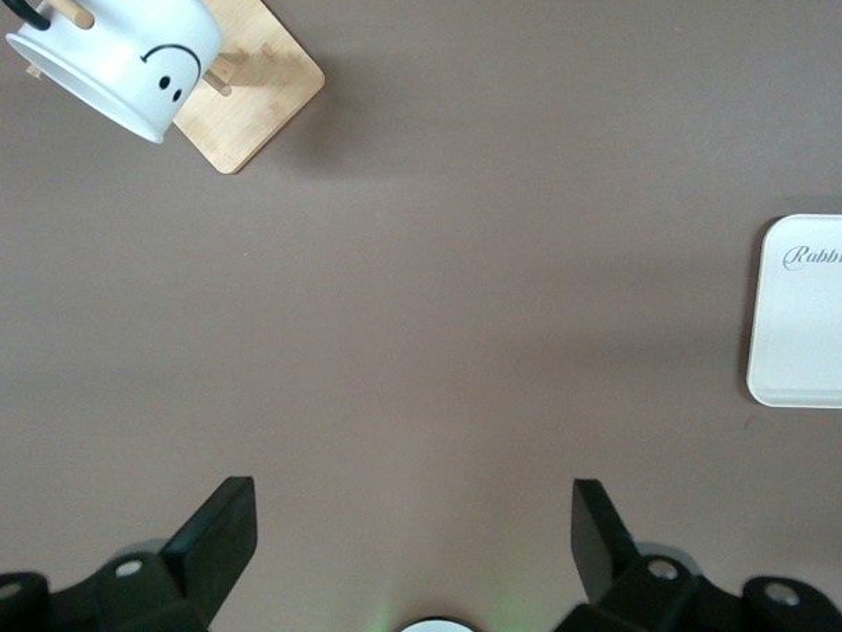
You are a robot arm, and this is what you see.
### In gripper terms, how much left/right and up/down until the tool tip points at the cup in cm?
Left: 17.6 centimetres, up: 19.4 centimetres.

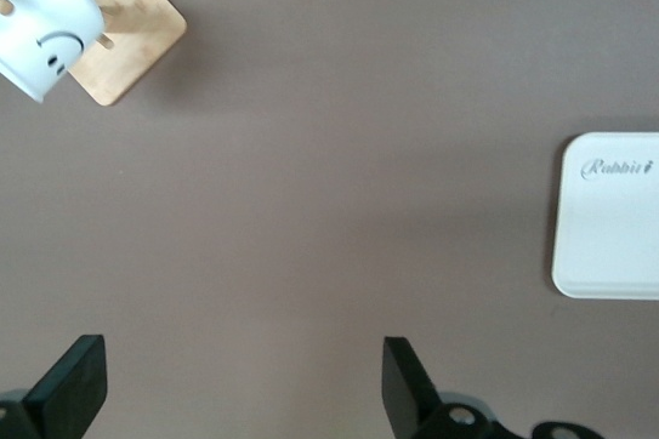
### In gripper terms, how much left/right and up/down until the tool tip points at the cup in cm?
Left: 16.8 centimetres, up: 14.8 centimetres.

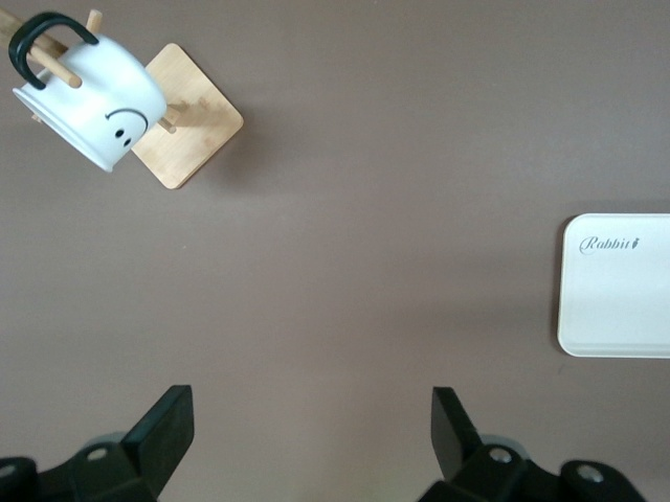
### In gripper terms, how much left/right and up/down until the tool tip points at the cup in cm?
Left: 19.2 centimetres, up: 16.3 centimetres.

